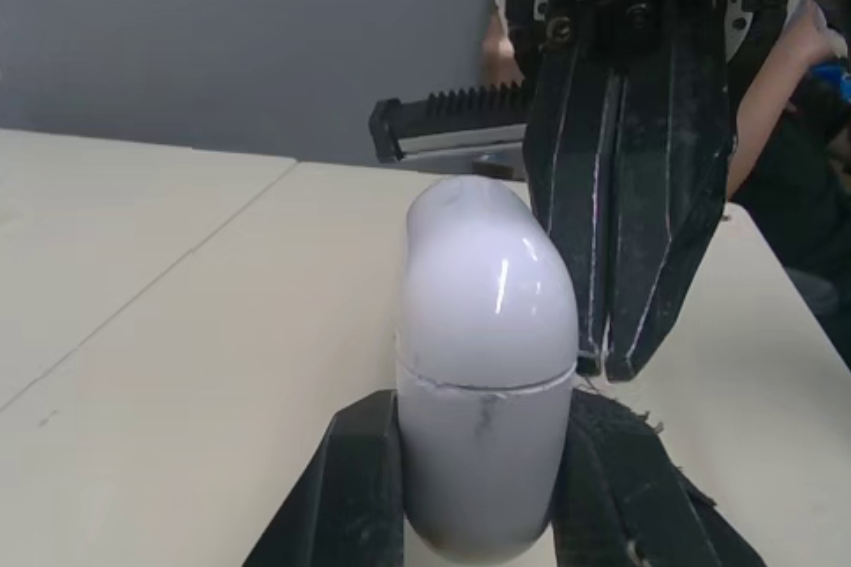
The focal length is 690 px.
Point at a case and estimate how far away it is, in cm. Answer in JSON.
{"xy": [483, 388], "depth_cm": 7.2}
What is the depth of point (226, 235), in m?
0.46
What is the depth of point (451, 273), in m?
0.07
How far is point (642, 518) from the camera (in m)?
0.06
